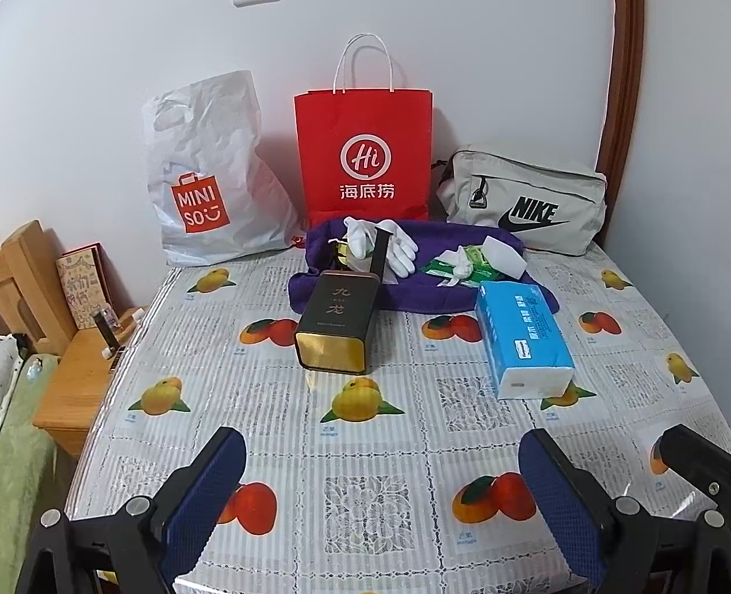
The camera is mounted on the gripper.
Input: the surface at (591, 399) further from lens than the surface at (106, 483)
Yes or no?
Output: Yes.
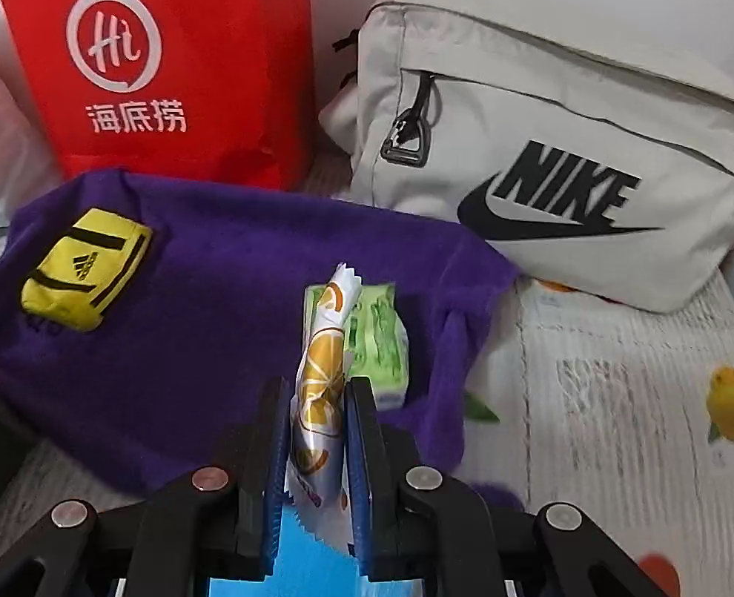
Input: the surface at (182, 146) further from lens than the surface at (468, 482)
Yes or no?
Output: Yes.
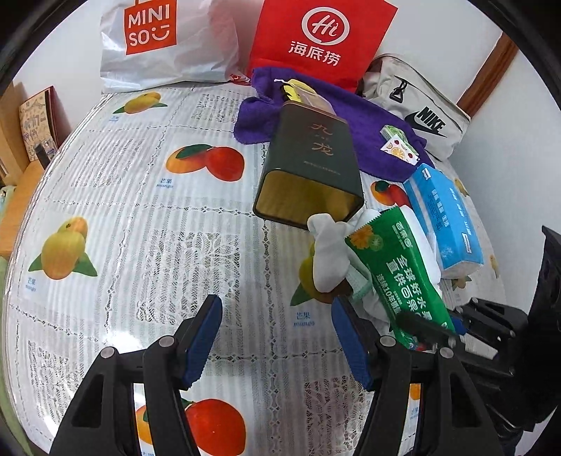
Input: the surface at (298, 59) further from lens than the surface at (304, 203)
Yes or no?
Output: Yes.
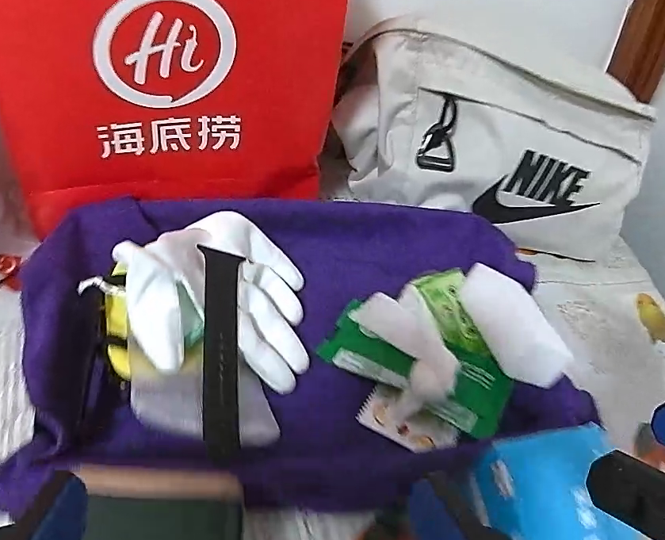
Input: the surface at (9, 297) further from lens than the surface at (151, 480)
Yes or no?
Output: Yes.
